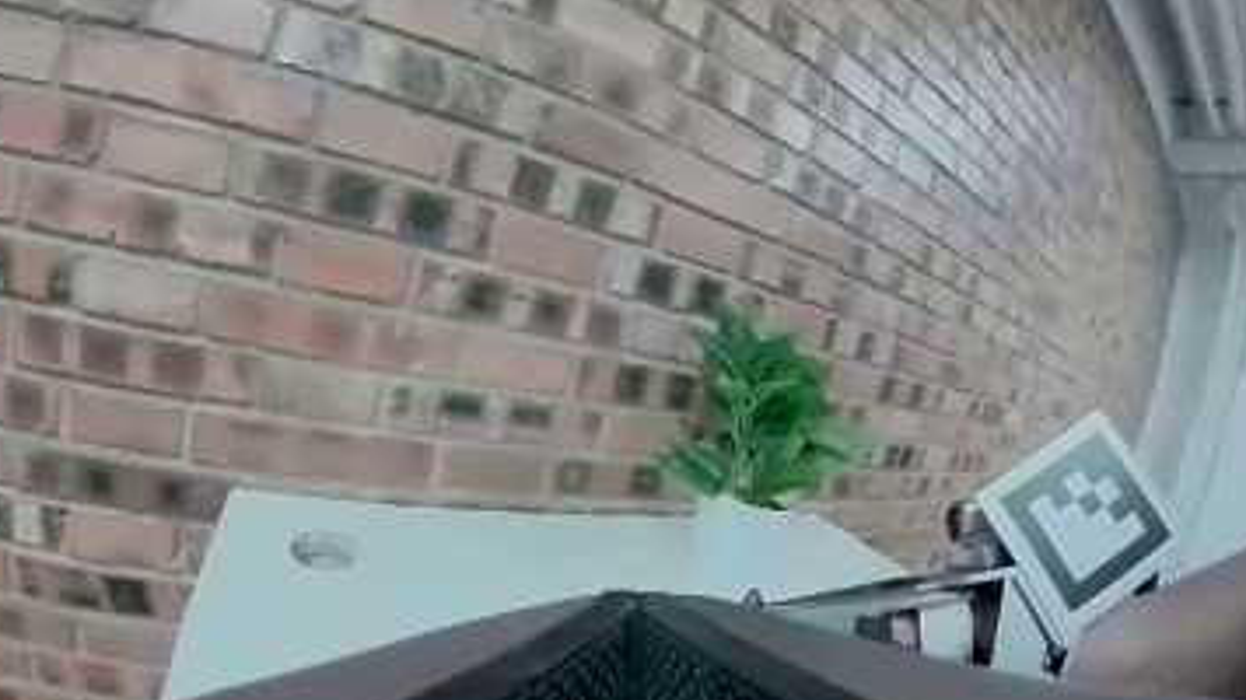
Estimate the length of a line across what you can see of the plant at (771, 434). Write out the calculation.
Physical size ≈ 17.0 cm
Edge pixels: (750, 503), (800, 347)
Size in the image = sqrt((800 - 750)^2 + (503 - 347)^2) = 164 px
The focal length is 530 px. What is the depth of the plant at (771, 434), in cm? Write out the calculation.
Depth = focal length * physical size / size in the image = 530 * 17.0 / 164 = 54.9 cm
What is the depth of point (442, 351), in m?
0.491
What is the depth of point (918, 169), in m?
0.773
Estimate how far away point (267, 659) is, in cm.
26.1
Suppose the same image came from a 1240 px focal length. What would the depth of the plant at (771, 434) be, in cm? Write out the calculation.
Depth = focal length * physical size / size in the image = 1240 * 17.0 / 164 = 128.5 cm
